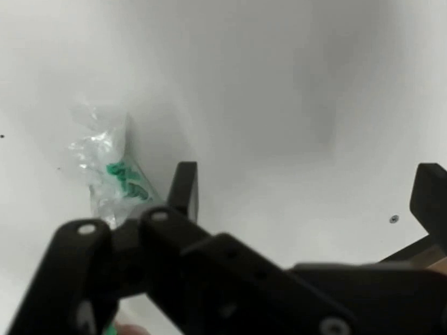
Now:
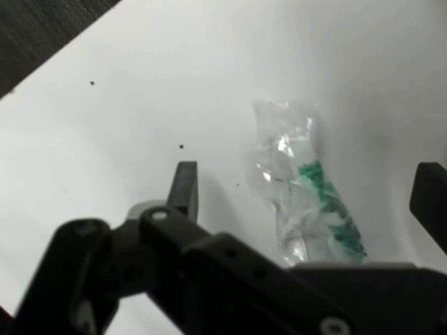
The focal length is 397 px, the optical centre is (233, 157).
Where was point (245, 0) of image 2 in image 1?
[64, 18]
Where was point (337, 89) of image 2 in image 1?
[145, 101]
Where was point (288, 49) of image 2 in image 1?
[104, 65]
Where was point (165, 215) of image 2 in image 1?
on the gripper
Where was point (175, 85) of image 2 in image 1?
out of view
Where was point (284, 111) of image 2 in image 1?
[99, 115]
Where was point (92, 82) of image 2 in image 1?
out of view
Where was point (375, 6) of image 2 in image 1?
[179, 41]
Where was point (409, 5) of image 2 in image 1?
[205, 45]
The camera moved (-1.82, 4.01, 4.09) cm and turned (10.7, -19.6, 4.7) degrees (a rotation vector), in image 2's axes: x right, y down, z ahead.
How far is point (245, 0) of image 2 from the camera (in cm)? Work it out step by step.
In image 1: (64, 18)
Lens distortion: small
Without the rotation = (64, 18) rotated by (-10.7, 19.6, -4.7) degrees = (206, 112)
Disparity in y = 112 - 0 = 112 px
Pixels from centre = 112 - 157 = -45 px
Depth = (focal length * move down - pixels from centre * move ahead) / disparity = (397 * 4.01 - (-45) * 4.09) / 112 = (1591.97 - (-184.05)) / 112 = 1776.02 / 112 = 15.9 cm
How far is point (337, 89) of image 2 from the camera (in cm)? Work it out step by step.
In image 1: (145, 101)
Lens distortion: small
Without the rotation = (145, 101) rotated by (-10.7, 19.6, -4.7) degrees = (282, 178)
Disparity in y = 178 - 89 = 89 px
Pixels from centre = 178 - 157 = 21 px
Depth = (focal length * move down - pixels from centre * move ahead) / disparity = (397 * 4.01 - 21 * 4.09) / 89 = (1591.97 - 85.89) / 89 = 1506.08 / 89 = 16.9 cm
